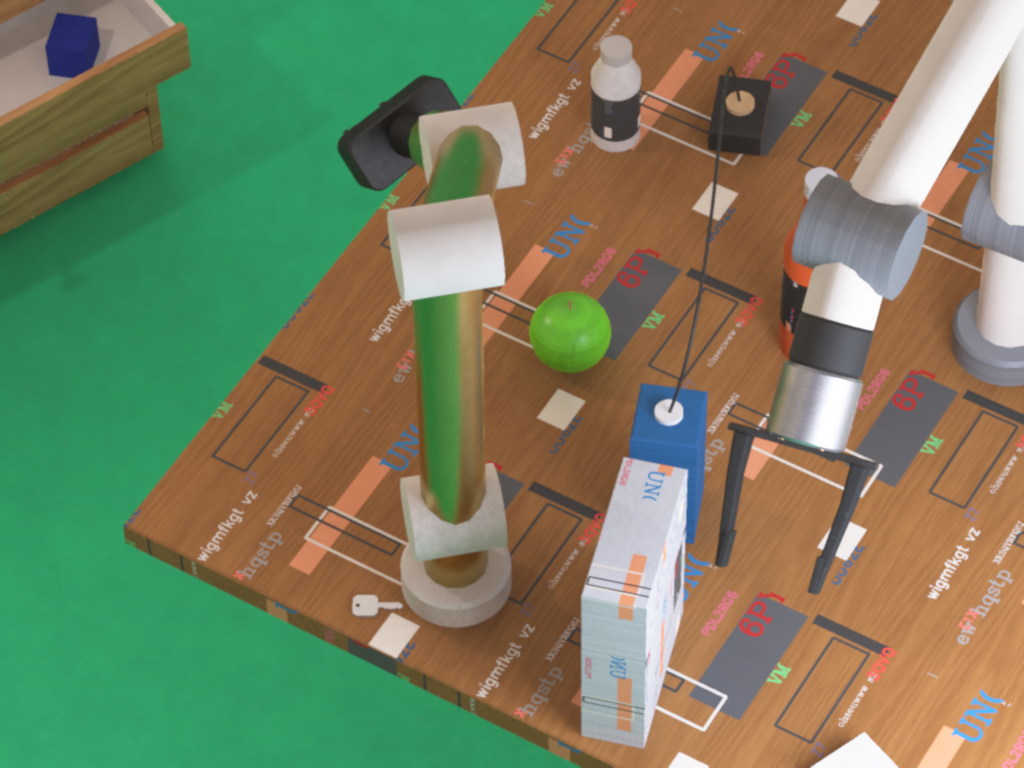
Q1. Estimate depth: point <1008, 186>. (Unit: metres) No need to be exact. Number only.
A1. 3.7

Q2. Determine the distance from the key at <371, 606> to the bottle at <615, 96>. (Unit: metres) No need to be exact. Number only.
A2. 0.6

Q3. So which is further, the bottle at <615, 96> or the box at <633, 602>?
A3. bottle

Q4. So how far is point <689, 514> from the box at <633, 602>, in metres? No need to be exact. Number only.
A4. 0.3

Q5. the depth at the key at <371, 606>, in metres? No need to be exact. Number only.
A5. 3.7

